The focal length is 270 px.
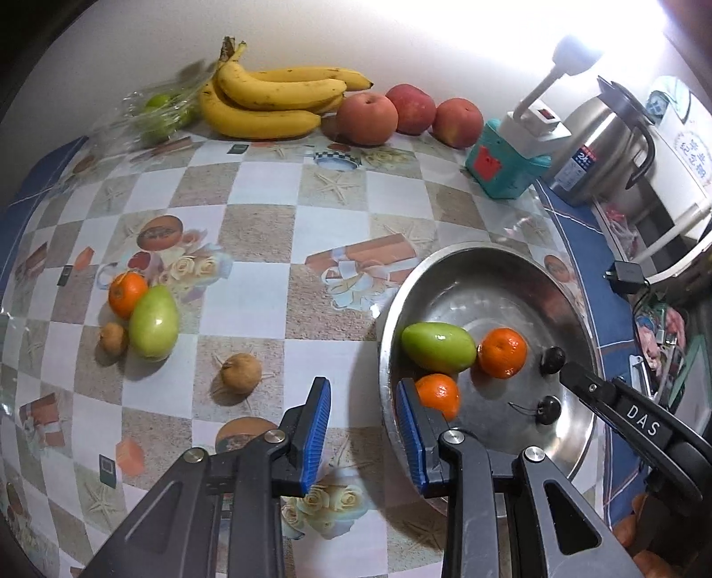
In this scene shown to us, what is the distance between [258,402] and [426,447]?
0.13 metres

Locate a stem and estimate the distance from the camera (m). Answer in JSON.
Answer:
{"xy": [521, 408], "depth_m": 0.205}

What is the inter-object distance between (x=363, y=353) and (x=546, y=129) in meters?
0.28

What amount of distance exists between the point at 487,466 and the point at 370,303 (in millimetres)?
162

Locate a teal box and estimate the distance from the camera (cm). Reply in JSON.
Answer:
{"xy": [505, 171], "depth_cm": 26.2}

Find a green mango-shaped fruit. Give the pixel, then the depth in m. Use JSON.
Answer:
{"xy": [154, 323], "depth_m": 0.141}

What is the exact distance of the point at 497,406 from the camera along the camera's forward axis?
202 mm

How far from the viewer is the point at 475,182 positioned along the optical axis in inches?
12.13

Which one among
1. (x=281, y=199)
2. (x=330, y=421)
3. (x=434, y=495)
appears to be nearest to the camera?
(x=434, y=495)

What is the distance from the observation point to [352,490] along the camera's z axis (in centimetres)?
15.9

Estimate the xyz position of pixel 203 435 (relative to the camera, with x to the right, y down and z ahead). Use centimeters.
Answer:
(-10.8, 8.4, 15.2)

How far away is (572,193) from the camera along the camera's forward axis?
1.162ft

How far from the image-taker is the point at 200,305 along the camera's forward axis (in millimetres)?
185

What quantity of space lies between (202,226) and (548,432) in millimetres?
377

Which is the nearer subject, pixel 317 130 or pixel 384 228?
pixel 384 228

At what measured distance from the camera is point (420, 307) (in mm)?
205

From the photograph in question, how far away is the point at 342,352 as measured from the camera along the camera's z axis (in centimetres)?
19.5

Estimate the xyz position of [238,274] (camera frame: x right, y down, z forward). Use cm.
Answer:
(-9.7, -3.1, 20.0)

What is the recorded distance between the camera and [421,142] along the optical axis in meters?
0.32

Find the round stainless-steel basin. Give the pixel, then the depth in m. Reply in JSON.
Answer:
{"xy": [579, 329], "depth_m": 0.218}

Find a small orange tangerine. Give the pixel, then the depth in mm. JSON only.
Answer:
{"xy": [127, 295], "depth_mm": 146}

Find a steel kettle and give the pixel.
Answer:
(601, 151)

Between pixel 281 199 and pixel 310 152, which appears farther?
pixel 310 152
